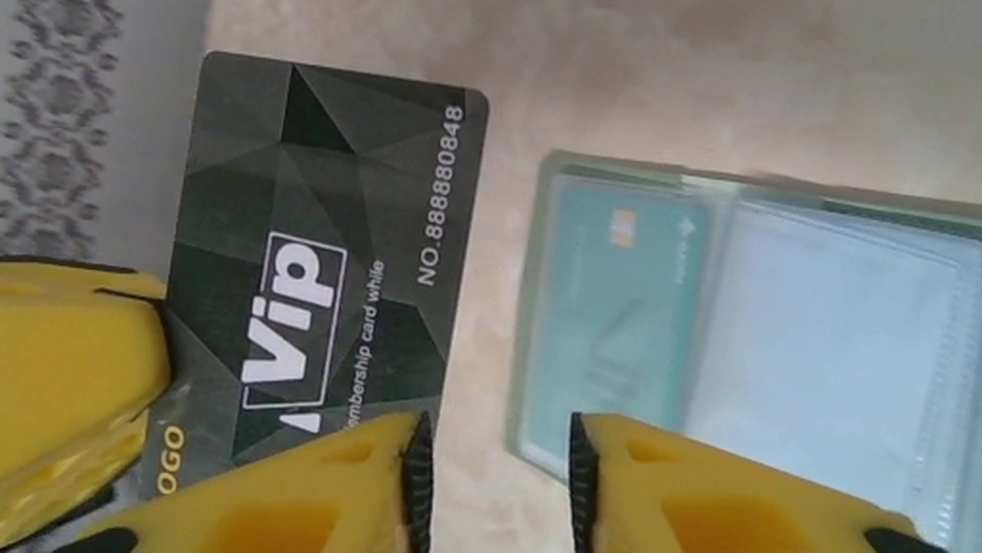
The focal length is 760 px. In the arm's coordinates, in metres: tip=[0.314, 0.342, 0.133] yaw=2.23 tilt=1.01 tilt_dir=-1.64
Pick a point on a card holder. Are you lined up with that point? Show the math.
Card holder: at (854, 339)
Going straight down, the gripper lands at: (890, 371)
Gap right in the image ≈ -0.007 m
Gap up in the image ≈ 0.006 m
Image right, in the arm's axes = (cos(yaw), sin(yaw)) = (cos(2.23), sin(2.23)) = (-0.612, 0.790)
Image up, in the arm's axes = (-sin(yaw), cos(yaw)) = (-0.790, -0.612)
Move = gap right · image right + gap up · image up = -0.007 · (-0.612, 0.790) + 0.006 · (-0.790, -0.612) = (0.000, -0.009) m
Target = tip + move = (0.314, 0.342) + (0.000, -0.009) = (0.314, 0.333) m
Distance to move = √(0.000² + (-0.009)²) = 0.009 m
Lined up (within 0.02 m)? 0.009 < 0.02, so yes
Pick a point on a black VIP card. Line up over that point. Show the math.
Black VIP card: at (324, 243)
Going straight down, the gripper lands at: (890, 371)
Gap right in the image ≈ -0.035 m
Gap up in the image ≈ 0.026 m
Image right, in the arm's axes = (cos(yaw), sin(yaw)) = (cos(2.23), sin(2.23)) = (-0.612, 0.790)
Image up, in the arm's axes = (-sin(yaw), cos(yaw)) = (-0.790, -0.612)
Move = gap right · image right + gap up · image up = -0.035 · (-0.612, 0.790) + 0.026 · (-0.790, -0.612) = (0.001, -0.044) m
Target = tip + move = (0.314, 0.342) + (0.001, -0.044) = (0.315, 0.298) m
Distance to move = √(0.001² + (-0.044)²) = 0.044 m
Lined up before the move (within 0.02 m)? 0.044 ≥ 0.02, so no
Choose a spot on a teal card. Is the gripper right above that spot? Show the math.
Teal card: at (613, 312)
Going straight down, the gripper lands at: (890, 371)
Gap right in the image ≈ -0.080 m
Gap up in the image ≈ 0.010 m
Image right, in the arm's axes = (cos(yaw), sin(yaw)) = (cos(2.23), sin(2.23)) = (-0.612, 0.790)
Image up, in the arm's axes = (-sin(yaw), cos(yaw)) = (-0.790, -0.612)
Move = gap right · image right + gap up · image up = -0.080 · (-0.612, 0.790) + 0.010 · (-0.790, -0.612) = (0.041, -0.069) m
Target = tip + move = (0.314, 0.342) + (0.041, -0.069) = (0.355, 0.273) m
Distance to move = √(0.041² + (-0.069)²) = 0.080 m
Lined up (within 0.02 m)? 0.080 ≥ 0.02, so no
